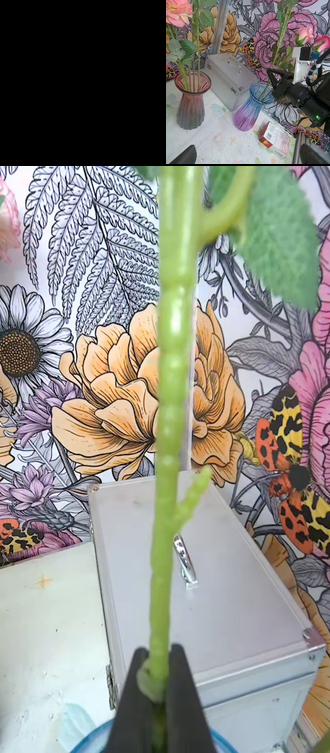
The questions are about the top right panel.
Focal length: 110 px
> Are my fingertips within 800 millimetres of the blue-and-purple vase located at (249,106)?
Yep.
